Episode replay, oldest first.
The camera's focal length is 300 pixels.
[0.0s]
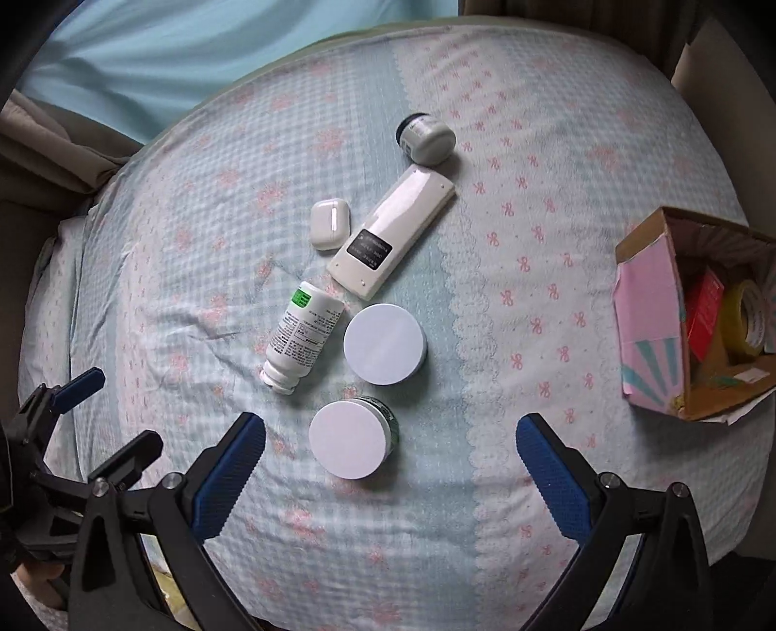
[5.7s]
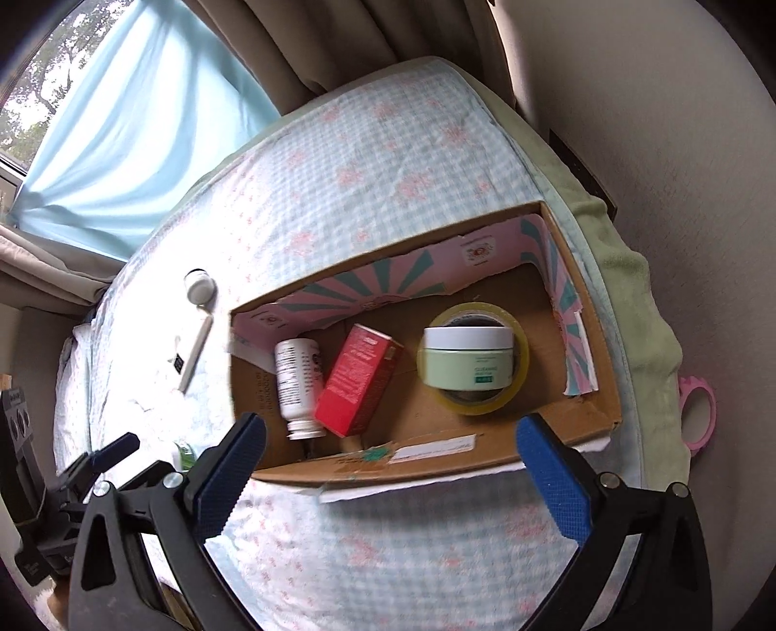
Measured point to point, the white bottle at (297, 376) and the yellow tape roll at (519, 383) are 21.1 centimetres apart.
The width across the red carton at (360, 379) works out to 5.6 centimetres.
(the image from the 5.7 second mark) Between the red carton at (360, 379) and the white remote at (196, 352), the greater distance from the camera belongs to the white remote.
